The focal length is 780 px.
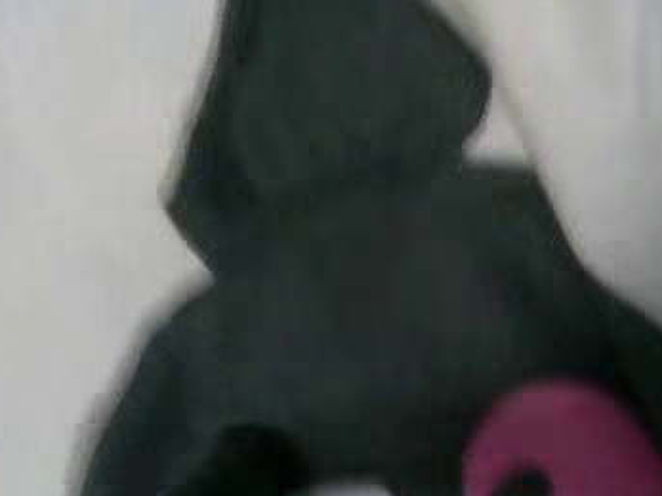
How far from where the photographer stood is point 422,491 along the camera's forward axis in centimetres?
9.4

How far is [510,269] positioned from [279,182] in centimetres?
3.8

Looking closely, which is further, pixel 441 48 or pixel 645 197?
pixel 441 48

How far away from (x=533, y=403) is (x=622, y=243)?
2.2cm

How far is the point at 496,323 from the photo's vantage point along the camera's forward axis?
93 millimetres

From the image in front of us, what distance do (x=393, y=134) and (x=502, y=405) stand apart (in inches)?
1.55

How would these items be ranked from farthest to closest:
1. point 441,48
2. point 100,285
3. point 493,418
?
1. point 100,285
2. point 441,48
3. point 493,418

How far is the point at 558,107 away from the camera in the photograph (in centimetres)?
9.5

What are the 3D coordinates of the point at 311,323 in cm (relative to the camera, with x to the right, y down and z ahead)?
(-0.2, 1.0, 10.5)

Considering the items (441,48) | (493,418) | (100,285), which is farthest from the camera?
(100,285)

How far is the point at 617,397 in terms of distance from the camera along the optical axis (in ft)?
0.28

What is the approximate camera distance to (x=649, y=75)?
9.6cm

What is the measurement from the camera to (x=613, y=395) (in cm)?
8.7

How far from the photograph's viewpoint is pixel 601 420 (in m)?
0.09

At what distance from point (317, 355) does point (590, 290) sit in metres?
0.04

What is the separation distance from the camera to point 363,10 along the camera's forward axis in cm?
12.6

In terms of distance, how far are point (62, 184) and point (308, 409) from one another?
0.08m

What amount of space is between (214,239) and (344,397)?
33 mm

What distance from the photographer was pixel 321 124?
114 mm

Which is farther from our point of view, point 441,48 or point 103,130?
point 103,130

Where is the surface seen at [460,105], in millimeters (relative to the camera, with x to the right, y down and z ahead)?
(17, -18, 103)

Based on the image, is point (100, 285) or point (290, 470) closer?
point (290, 470)

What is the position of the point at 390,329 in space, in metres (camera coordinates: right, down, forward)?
(0.008, 0.010, 0.099)
